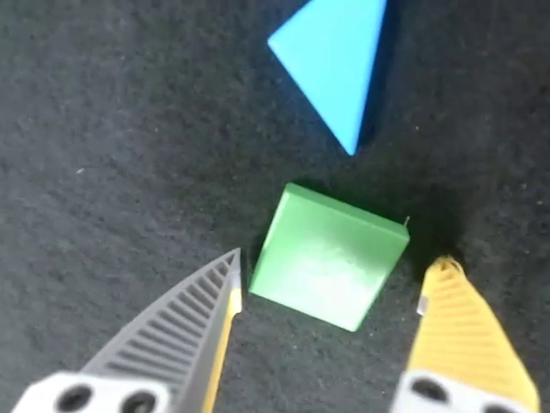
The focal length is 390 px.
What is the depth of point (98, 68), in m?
0.115
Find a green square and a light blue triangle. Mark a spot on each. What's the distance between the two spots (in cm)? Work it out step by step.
Green square: pixel (331, 268), depth: about 11.8 cm
Light blue triangle: pixel (335, 60), depth: about 9.5 cm
Offset in the image plane: about 5.4 cm
Depth offset = 11.8 - 9.5 = 2.3 cm
Distance = sqrt(offset in the image plane^2 + depth offset^2) = sqrt(5.4^2 + 2.3^2) = 5.9 cm
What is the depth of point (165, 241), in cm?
13.4
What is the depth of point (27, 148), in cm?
13.2
